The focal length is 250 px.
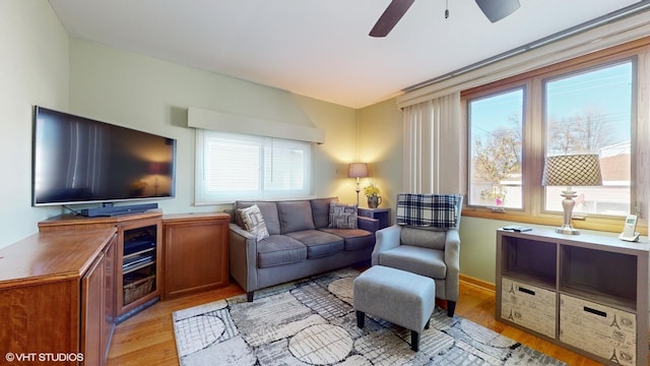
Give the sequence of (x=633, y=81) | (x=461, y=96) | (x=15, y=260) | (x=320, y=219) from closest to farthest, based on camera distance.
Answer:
(x=15, y=260) < (x=633, y=81) < (x=461, y=96) < (x=320, y=219)

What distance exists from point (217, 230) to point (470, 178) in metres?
2.94

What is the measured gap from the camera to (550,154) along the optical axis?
236 centimetres

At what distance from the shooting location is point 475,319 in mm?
2131

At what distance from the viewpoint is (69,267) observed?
3.16 ft

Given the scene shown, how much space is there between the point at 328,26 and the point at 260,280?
235 cm

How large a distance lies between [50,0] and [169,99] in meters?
1.07

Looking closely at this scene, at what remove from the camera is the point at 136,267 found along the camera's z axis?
7.12ft

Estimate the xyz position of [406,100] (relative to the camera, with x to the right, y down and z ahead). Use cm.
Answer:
(112, -114, 345)

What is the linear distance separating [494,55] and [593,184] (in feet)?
4.92

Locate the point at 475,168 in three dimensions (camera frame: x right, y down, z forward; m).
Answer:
(1.77, -0.17, 2.96)

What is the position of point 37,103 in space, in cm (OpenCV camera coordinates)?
(-188, -52, 164)

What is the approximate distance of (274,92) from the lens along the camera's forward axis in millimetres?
3521

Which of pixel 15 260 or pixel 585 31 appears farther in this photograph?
pixel 585 31

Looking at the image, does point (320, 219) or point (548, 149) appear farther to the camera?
point (320, 219)

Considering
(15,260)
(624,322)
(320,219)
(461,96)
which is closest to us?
(15,260)

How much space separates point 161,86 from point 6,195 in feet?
5.87

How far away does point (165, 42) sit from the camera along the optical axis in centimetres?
237

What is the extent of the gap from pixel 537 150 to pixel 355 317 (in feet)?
7.62

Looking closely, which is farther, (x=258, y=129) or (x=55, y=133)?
(x=258, y=129)

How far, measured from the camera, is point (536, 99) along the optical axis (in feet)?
8.04

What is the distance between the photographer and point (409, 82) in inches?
127

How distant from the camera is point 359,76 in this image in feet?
10.1
